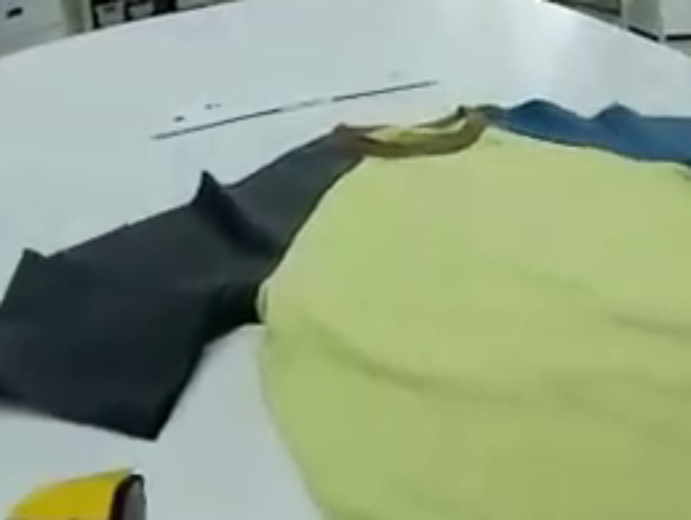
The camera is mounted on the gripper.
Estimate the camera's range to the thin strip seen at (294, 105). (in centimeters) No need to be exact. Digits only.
55

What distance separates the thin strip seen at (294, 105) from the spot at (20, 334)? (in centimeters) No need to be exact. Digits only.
36

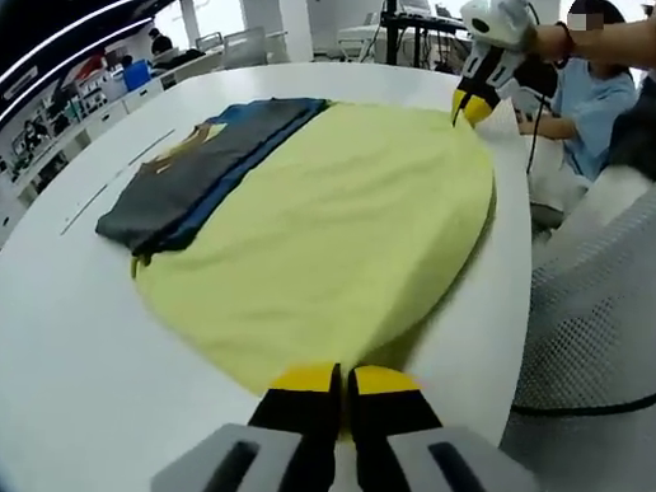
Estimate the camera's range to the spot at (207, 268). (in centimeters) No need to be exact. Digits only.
19

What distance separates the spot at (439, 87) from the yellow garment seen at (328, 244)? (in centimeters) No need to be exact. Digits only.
43

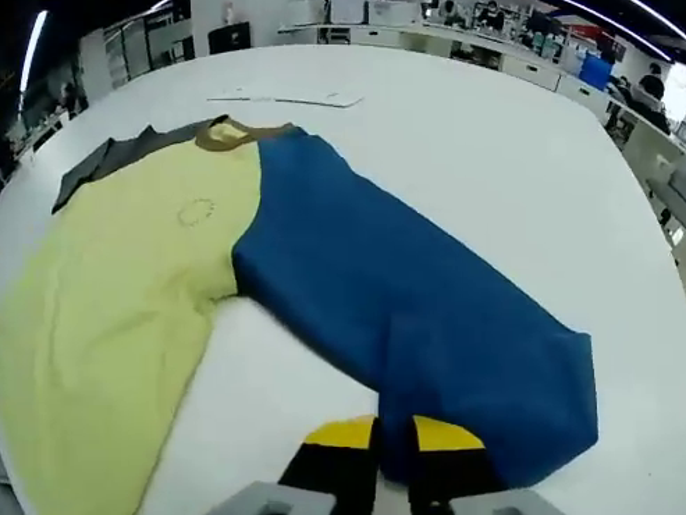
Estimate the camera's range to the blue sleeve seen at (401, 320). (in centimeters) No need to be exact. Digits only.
14

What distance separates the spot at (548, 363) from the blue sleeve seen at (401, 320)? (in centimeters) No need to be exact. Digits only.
8

